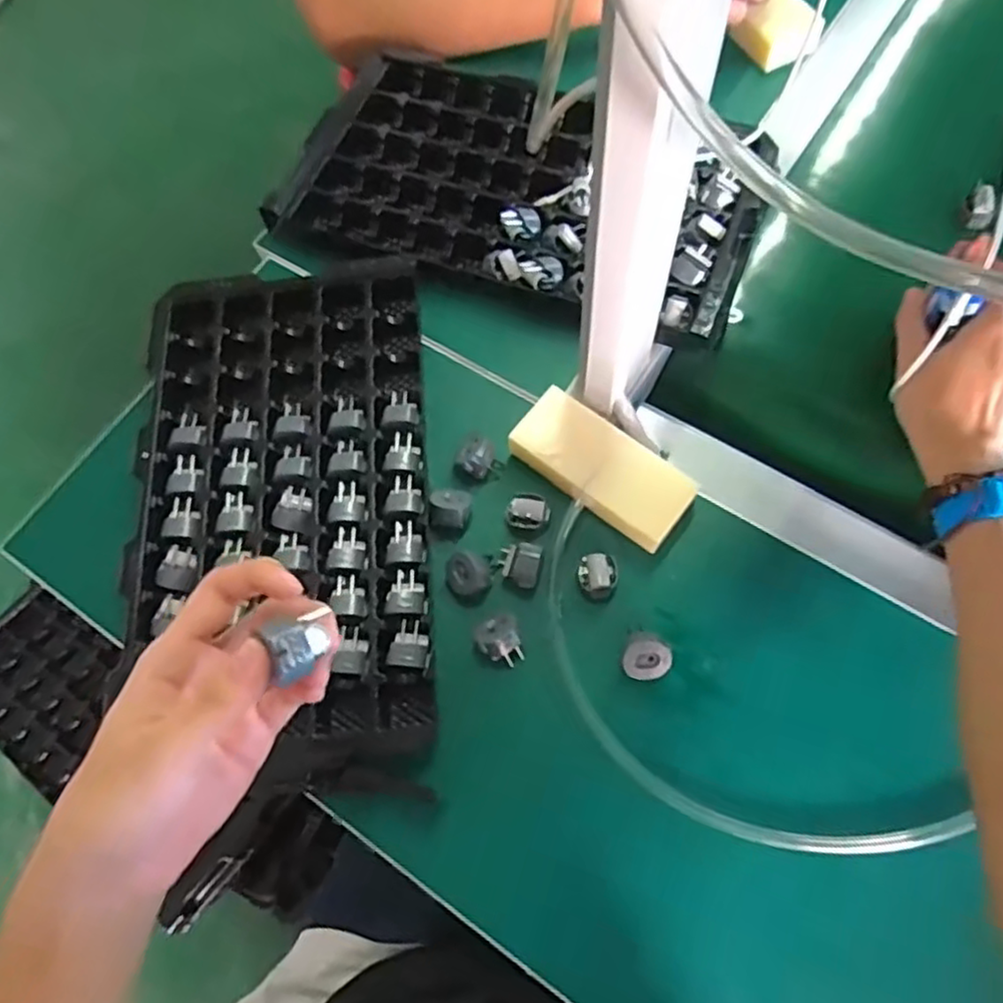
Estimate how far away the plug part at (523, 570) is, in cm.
45.7
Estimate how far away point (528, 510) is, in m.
0.462
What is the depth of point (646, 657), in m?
0.419
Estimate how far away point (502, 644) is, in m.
0.427
